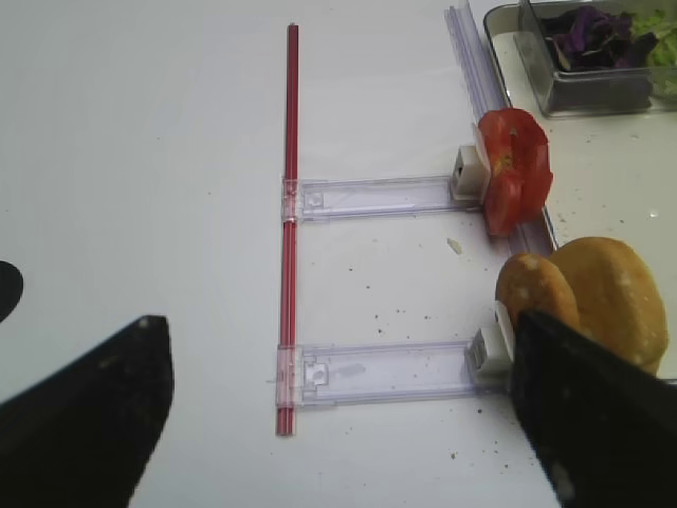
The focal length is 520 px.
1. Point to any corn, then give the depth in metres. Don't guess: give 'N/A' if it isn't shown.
N/A
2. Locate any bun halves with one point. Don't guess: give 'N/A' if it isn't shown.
(592, 297)
